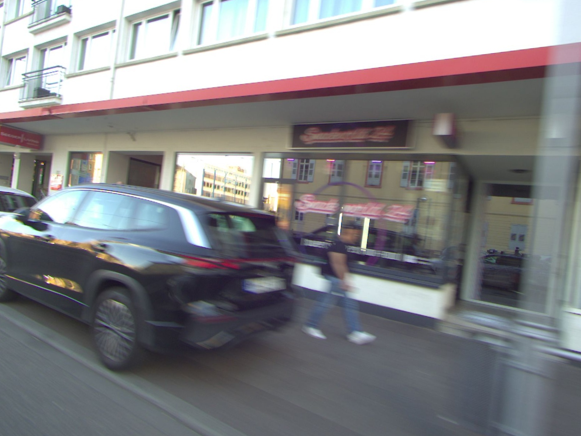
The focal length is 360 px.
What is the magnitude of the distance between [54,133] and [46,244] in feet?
34.4

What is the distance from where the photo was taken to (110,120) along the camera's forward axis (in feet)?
31.0

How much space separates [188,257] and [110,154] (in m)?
9.83

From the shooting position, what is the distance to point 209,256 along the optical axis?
2.95m

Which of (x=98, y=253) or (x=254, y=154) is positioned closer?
(x=98, y=253)

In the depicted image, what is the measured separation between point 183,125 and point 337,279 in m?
6.02

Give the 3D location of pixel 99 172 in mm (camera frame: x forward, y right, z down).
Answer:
(11380, -5827, -1325)

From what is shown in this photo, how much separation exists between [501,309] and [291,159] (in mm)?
5180

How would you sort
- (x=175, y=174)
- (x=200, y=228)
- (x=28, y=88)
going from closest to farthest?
1. (x=200, y=228)
2. (x=175, y=174)
3. (x=28, y=88)

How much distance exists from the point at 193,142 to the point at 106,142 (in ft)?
12.6

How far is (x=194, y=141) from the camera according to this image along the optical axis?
9238 millimetres

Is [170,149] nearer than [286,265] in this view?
No

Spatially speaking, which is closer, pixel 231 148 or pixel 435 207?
pixel 231 148

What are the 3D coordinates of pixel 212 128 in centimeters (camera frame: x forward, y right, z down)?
(879, -184, -205)

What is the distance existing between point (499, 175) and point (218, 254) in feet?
19.9

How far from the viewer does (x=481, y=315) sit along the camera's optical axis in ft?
20.6

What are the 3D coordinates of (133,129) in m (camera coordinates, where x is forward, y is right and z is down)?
(10.24, -4.32, -2.34)

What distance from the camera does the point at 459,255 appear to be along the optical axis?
7.80 meters

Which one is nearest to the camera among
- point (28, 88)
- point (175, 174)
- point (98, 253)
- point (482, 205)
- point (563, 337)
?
point (98, 253)

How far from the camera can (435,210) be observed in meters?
28.0

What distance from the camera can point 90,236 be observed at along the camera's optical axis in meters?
3.79

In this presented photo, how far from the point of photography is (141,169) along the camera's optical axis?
15.7 meters

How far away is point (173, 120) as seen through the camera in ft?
28.1
